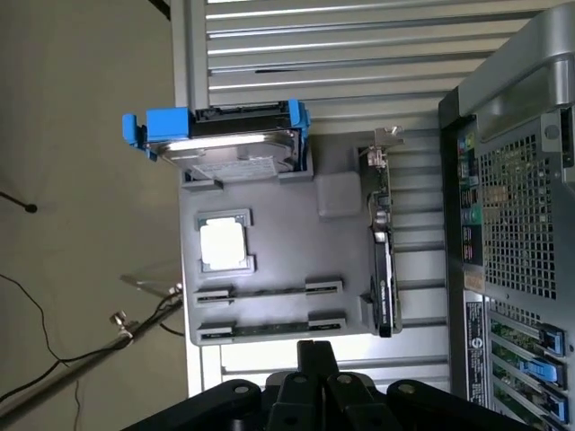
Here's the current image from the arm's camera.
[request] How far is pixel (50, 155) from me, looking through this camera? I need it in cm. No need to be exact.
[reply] The camera is 125 cm from pixel (50, 155).
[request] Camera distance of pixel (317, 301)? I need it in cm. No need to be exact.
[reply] It's 36 cm away.
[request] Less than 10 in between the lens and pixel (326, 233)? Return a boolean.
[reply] false
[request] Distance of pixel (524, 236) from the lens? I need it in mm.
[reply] 252 mm, roughly.
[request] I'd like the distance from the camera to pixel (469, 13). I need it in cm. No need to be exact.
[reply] Somewhere near 37 cm.
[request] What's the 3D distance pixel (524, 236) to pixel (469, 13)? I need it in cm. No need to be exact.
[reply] roughly 26 cm
